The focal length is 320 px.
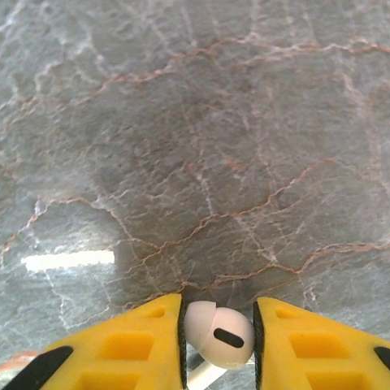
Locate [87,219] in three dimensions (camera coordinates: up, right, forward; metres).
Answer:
(-0.006, -0.028, 0.086)

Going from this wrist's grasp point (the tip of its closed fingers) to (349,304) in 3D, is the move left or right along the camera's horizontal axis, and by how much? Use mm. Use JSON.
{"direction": "right", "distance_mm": 40}

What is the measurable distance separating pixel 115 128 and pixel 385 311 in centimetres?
9.7

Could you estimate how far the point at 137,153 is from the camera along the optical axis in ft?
0.262

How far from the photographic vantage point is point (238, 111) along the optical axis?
0.251 ft

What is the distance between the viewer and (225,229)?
87 millimetres

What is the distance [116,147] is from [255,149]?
0.113ft

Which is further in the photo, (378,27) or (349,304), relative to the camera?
(349,304)

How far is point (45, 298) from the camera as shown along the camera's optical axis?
0.094 m

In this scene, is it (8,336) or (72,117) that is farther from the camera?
(8,336)

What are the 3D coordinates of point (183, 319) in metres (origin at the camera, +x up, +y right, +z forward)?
(-0.032, -0.003, 0.083)

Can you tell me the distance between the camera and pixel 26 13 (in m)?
0.070

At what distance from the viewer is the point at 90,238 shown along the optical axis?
0.087m

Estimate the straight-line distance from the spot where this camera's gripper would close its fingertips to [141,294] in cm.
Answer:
2.4

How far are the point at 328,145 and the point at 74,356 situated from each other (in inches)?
2.91

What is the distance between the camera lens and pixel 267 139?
0.258 feet

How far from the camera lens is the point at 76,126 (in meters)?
0.078

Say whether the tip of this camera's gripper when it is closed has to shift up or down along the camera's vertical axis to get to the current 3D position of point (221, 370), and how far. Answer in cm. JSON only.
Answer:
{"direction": "down", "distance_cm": 1.8}

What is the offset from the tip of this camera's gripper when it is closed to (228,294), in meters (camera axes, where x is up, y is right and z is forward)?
(0.005, 0.002, 0.000)

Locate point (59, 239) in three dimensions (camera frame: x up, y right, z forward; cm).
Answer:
(-1.2, -3.6, 8.7)

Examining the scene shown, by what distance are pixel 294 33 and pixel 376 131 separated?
0.033 meters

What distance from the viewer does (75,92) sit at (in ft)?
0.247

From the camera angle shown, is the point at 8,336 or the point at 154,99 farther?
the point at 8,336
